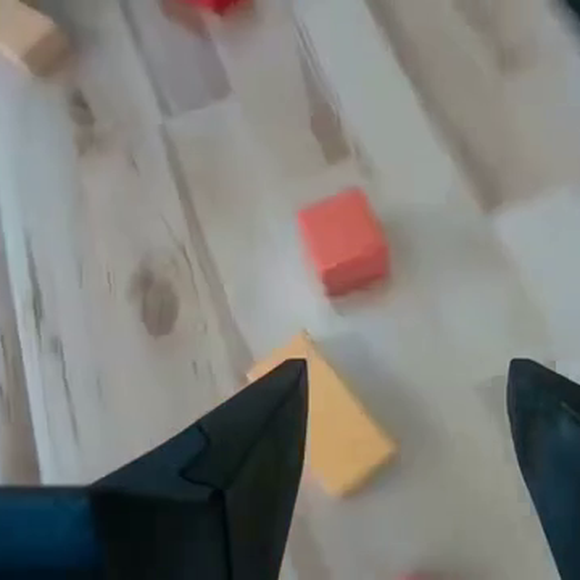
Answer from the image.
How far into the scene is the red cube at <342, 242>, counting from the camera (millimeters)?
approximately 209 millimeters
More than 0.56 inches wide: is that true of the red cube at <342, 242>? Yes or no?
yes
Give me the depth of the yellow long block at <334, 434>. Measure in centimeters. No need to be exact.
approximately 20 centimeters
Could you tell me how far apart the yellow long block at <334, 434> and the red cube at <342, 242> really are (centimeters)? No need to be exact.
approximately 7 centimeters
